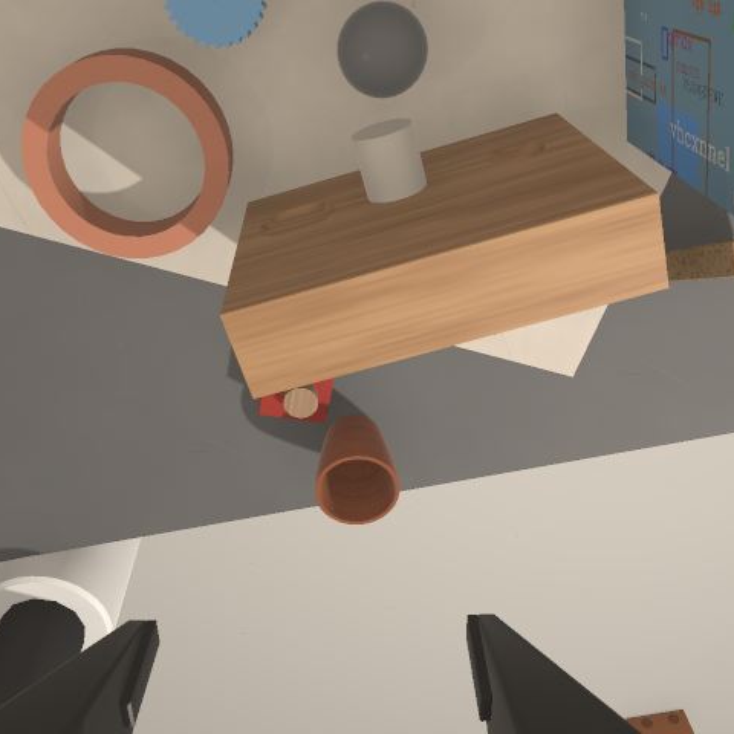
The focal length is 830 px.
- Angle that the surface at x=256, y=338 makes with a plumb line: 90°
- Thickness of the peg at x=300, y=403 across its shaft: 2.0 centimeters
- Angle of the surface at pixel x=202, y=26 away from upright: 90°
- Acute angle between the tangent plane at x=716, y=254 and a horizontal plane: 90°
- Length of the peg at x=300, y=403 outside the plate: 0.8 centimeters
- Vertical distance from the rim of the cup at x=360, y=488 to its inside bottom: 5.3 centimeters
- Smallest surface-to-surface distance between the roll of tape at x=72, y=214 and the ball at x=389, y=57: 6.4 centimeters
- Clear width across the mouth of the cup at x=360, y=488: 4.3 centimeters
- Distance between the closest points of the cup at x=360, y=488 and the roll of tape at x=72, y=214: 14.0 centimeters
